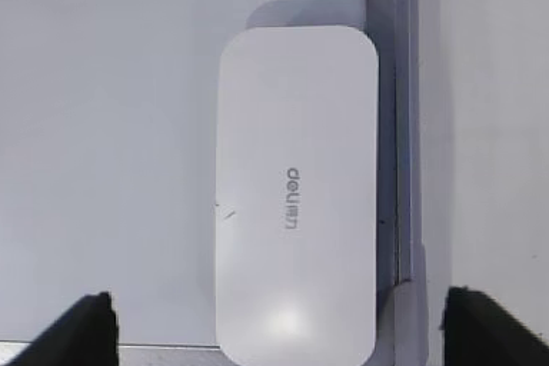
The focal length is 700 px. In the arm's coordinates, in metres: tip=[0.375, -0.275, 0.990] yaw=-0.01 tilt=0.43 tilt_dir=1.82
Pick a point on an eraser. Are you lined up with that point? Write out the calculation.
Eraser: pixel (296, 199)
Where the gripper would land: (312, 252)
Gap right in the picture ≈ -0.006 m
Gap up in the picture ≈ 0.020 m
Picture right, in the arm's axes = (cos(yaw), sin(yaw)) = (cos(-0.01), sin(-0.01)) = (1.000, -0.010)
Picture up, in the arm's axes = (-sin(yaw), cos(yaw)) = (0.010, 1.000)
Move = gap right · picture right + gap up · picture up = -0.006 · (1.000, -0.010) + 0.020 · (0.010, 1.000) = (-0.006, 0.020) m
Goal = tip + move = (0.375, -0.275) + (-0.006, 0.020) = (0.369, -0.255) m
Length of the move = √((-0.006)² + 0.020²) = 0.021 m
Lined up (within 0.02 m)? 0.021 ≥ 0.02, so no
